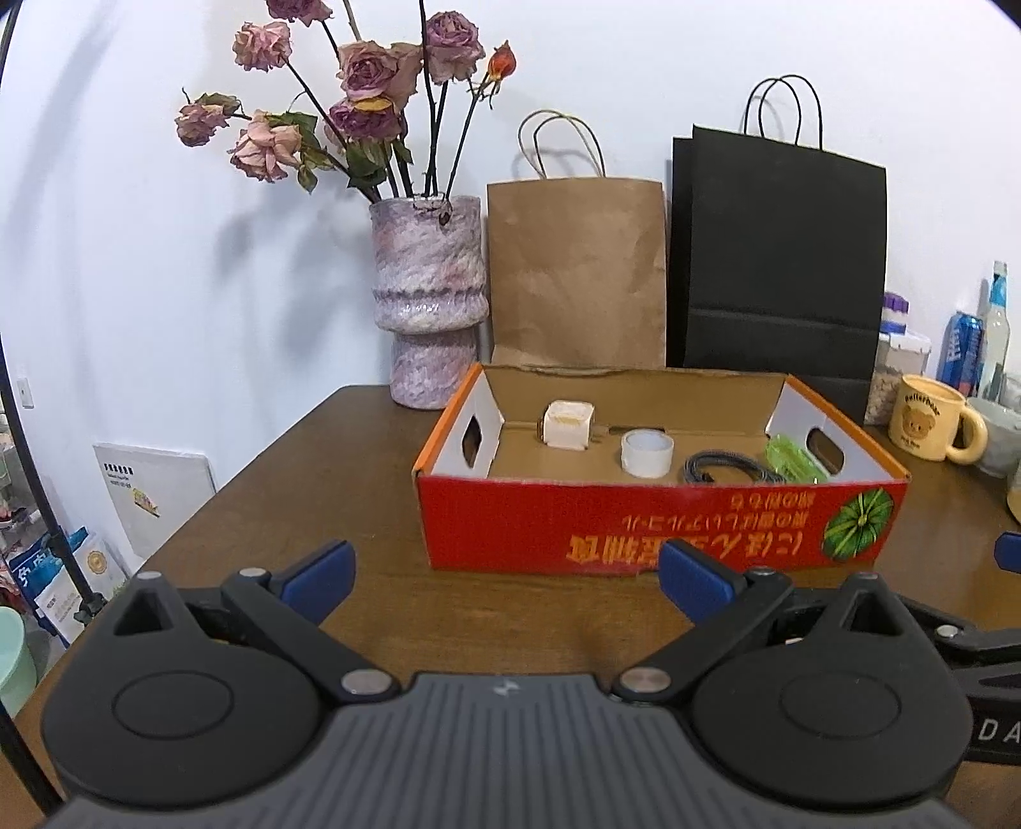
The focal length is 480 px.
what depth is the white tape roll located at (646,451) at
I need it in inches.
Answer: 15.1
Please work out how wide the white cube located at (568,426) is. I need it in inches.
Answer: 1.8
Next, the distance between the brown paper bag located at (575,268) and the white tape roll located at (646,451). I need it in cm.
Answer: 23.5
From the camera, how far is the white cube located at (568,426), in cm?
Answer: 43.4
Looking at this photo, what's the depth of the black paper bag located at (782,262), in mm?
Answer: 426
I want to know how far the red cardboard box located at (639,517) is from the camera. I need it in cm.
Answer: 25.7
